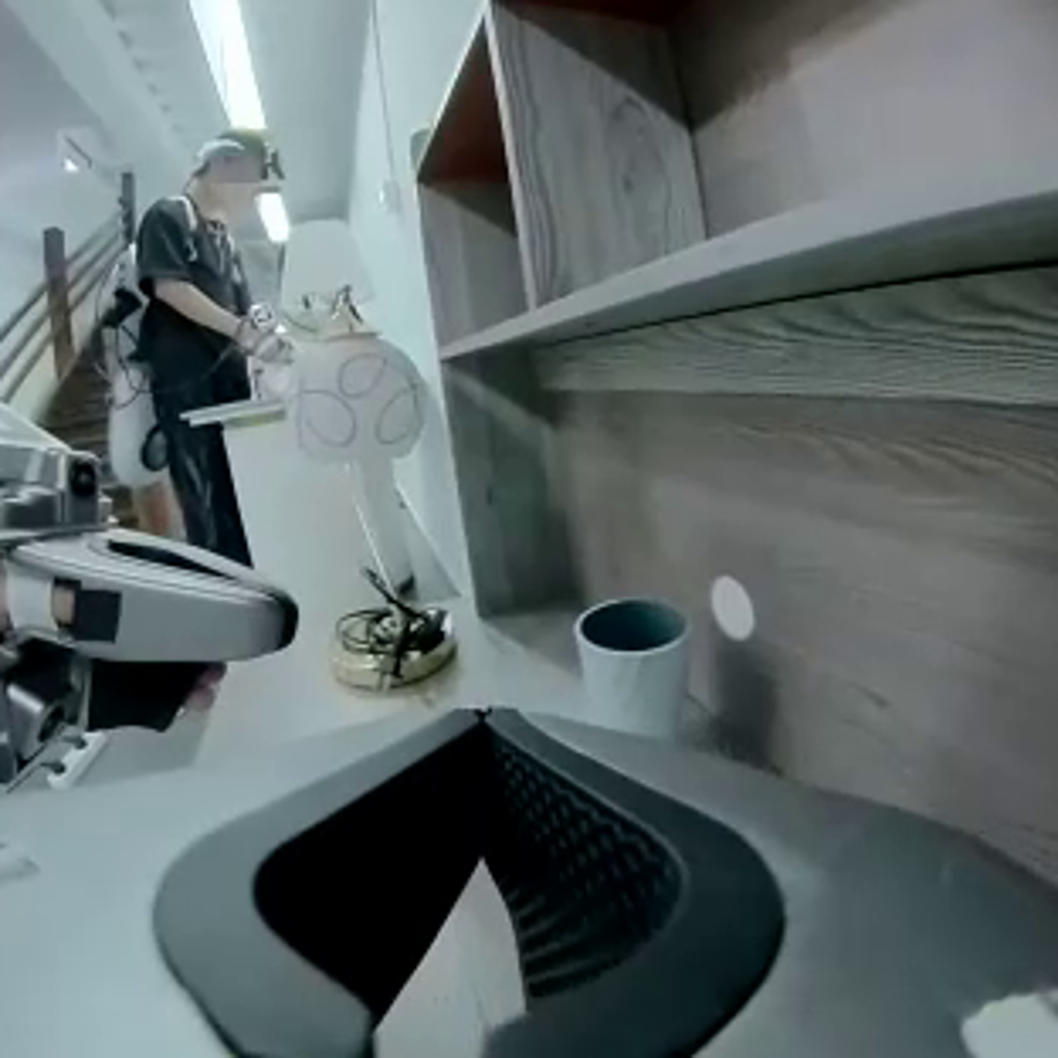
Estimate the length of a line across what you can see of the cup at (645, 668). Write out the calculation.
Real size ≈ 7.1 cm
Opposite edges: (581, 668), (686, 668)
Size in pixels = 686 - 581 = 105 px
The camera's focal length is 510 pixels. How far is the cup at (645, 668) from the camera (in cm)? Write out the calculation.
Depth = focal length · real size / size in pixels = 510 · 7.1 / 105 = 34.5 cm
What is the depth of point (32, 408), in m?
2.965
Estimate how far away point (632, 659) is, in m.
0.316
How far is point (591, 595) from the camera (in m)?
0.608
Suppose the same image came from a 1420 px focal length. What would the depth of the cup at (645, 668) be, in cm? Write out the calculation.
Depth = focal length · real size / size in pixels = 1420 · 7.1 / 105 = 96.0 cm
